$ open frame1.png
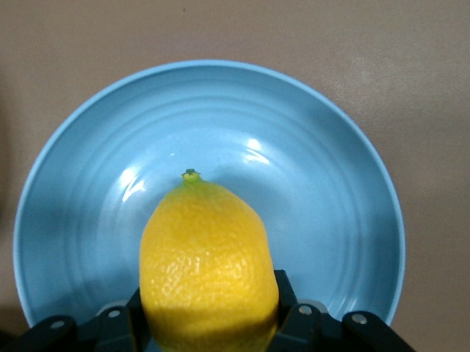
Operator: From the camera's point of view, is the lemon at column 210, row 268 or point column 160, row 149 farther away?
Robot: Point column 160, row 149.
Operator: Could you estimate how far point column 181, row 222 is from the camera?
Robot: Around 0.11 m.
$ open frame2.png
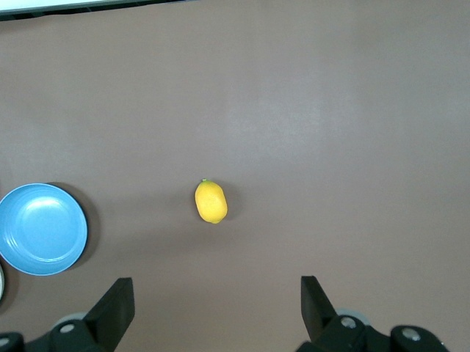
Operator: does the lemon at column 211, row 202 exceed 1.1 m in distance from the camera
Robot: No.
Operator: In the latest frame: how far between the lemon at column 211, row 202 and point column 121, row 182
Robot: Around 0.21 m.
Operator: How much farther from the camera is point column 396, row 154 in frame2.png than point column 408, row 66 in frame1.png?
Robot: 0.44 m.
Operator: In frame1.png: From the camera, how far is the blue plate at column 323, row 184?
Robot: Around 0.16 m.
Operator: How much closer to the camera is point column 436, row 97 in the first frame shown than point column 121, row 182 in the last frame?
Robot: 0.45 m.
